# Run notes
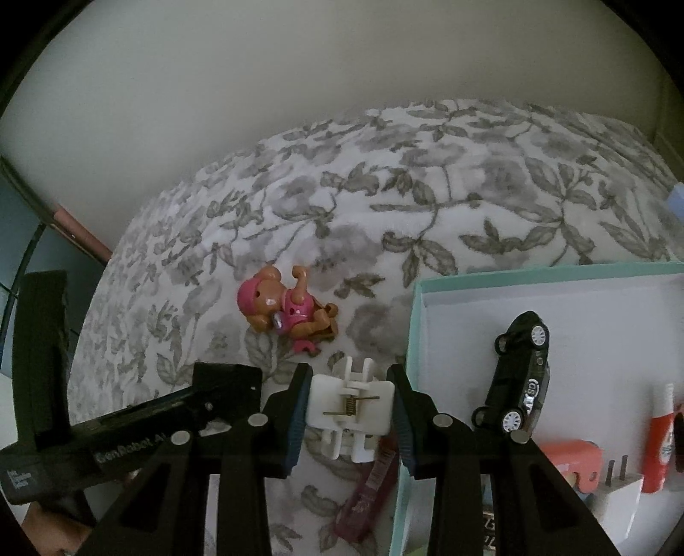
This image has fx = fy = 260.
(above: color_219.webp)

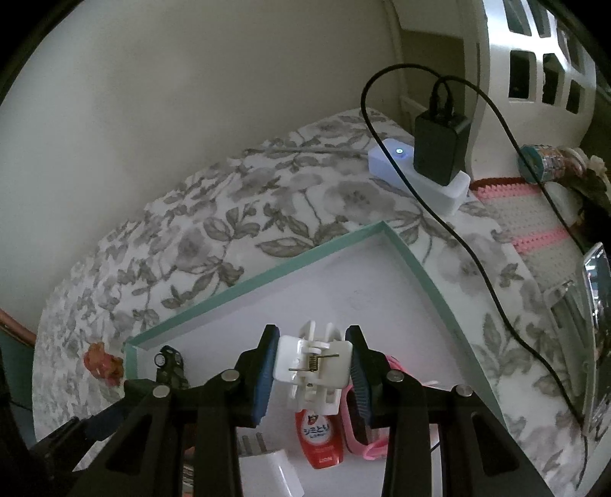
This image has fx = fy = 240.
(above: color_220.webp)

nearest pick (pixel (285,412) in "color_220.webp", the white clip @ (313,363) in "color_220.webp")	The white clip @ (313,363) in "color_220.webp".
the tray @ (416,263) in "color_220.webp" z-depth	6.3 inches.
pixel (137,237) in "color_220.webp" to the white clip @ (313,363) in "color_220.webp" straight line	16.0 inches.
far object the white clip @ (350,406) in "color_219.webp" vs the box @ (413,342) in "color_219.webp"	The box.
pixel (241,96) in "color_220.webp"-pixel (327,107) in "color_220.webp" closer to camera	Pixel (241,96) in "color_220.webp".
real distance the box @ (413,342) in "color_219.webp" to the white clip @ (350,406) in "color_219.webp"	1.9 inches.
